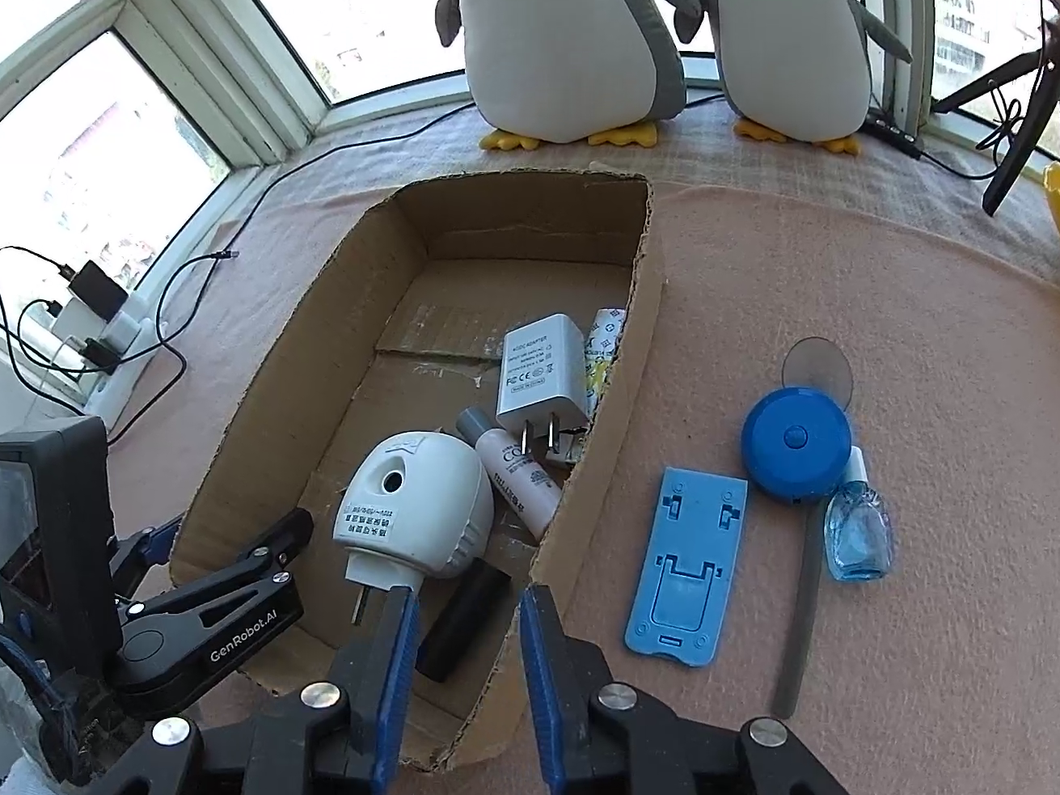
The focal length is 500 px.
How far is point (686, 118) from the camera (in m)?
0.306
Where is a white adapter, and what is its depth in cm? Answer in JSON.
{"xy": [543, 376], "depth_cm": 19.9}
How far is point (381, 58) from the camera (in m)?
0.444
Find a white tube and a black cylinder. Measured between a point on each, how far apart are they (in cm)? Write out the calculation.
White tube: at (519, 477), depth: about 19.9 cm
Black cylinder: at (466, 623), depth: about 19.1 cm
Offset in the image plane: about 6.1 cm
Depth offset = 19.9 - 19.1 = 0.8 cm
Distance = sqrt(offset in the image plane^2 + depth offset^2) = sqrt(6.1^2 + 0.8^2) = 6.2 cm
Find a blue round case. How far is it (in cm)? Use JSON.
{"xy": [794, 441], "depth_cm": 16.9}
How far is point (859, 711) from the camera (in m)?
0.130
